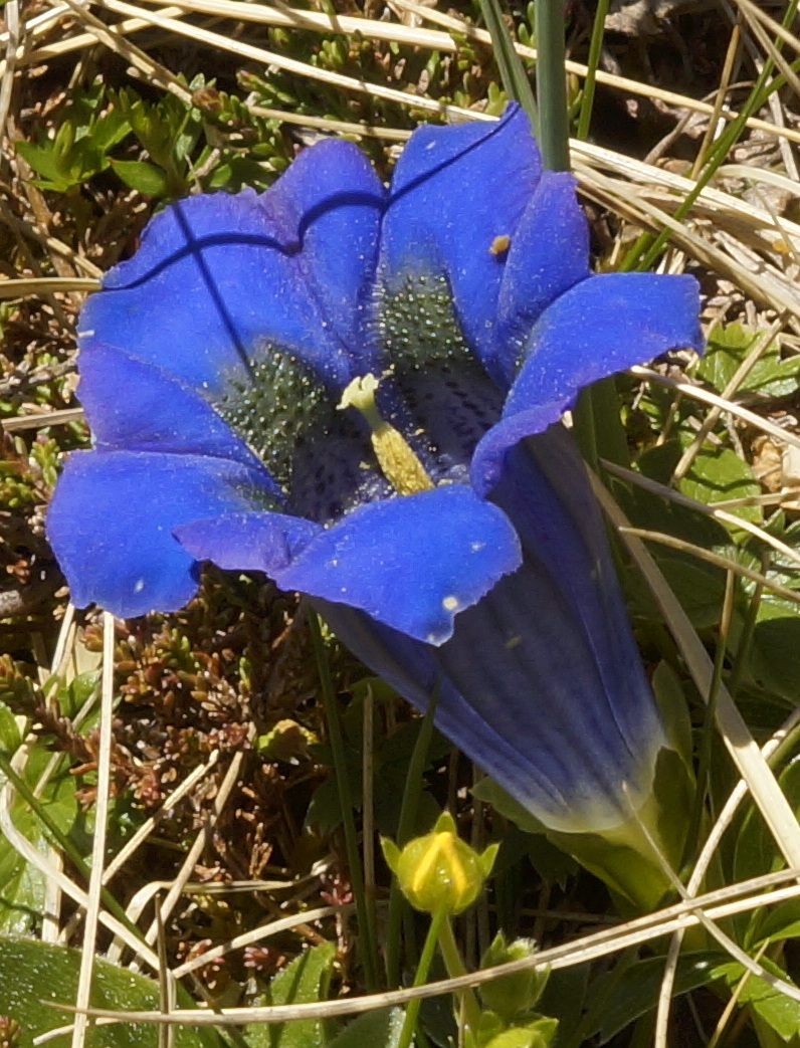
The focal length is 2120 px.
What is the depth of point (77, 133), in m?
0.215
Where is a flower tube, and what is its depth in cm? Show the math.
Location: (388, 441)
Edge pixels: (199, 200), (650, 793)
Size in pixels = sqrt((650 - 199)**2 + (793 - 200)**2) = 745 px
Real size ~ 5.5 cm
Depth = focal length * real size / size in pixels = 2120 * 5.5 / 745 = 15.7 cm
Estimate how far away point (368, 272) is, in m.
0.166
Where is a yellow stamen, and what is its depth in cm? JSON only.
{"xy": [386, 439], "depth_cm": 16.0}
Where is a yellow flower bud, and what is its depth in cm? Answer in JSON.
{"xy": [439, 869], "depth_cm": 13.7}
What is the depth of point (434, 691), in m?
0.149
